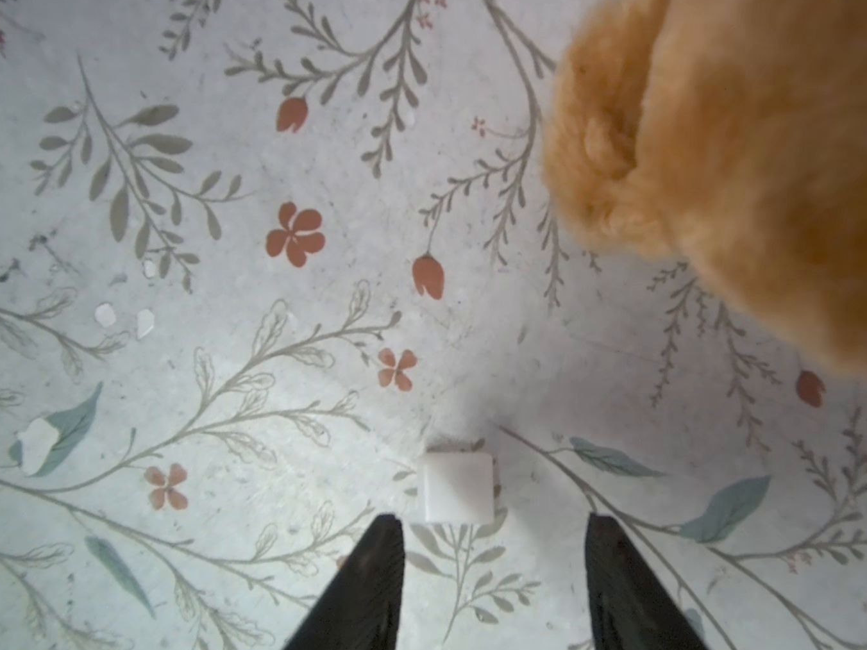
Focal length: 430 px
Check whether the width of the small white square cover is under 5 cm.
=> Yes.
